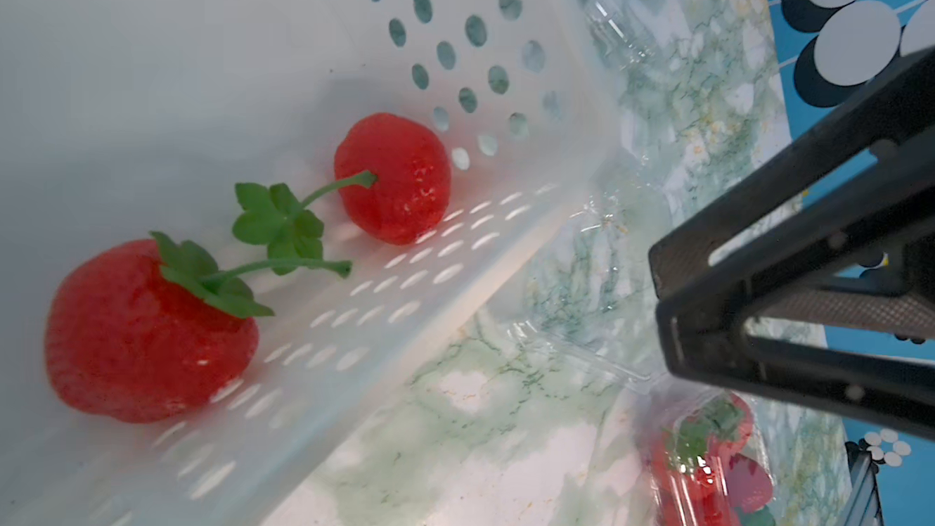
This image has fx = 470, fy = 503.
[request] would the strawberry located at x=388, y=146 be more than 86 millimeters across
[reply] no
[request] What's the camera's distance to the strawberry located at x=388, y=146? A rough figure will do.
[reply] about 15 centimeters
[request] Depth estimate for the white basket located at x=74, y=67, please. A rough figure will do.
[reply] about 12 centimeters
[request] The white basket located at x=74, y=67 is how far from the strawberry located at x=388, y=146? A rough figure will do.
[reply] about 8 centimeters
